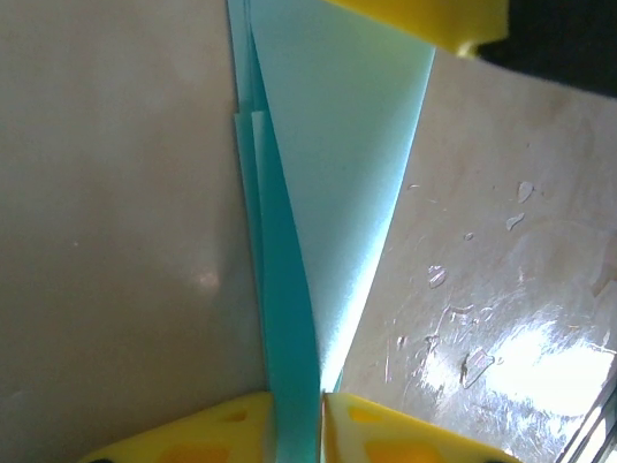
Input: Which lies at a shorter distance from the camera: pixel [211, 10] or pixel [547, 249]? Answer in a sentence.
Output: Of pixel [211, 10] and pixel [547, 249], the shallower in depth is pixel [211, 10].
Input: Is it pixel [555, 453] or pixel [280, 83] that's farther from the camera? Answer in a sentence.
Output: Of the two, pixel [555, 453] and pixel [280, 83], the farther is pixel [555, 453].
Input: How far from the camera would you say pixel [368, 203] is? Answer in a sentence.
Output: The z-distance from the camera to pixel [368, 203] is 0.099 metres.
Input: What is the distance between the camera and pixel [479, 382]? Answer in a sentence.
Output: The picture puts pixel [479, 382] at a depth of 0.149 metres.
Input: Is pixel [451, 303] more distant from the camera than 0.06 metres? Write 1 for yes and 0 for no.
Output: 1
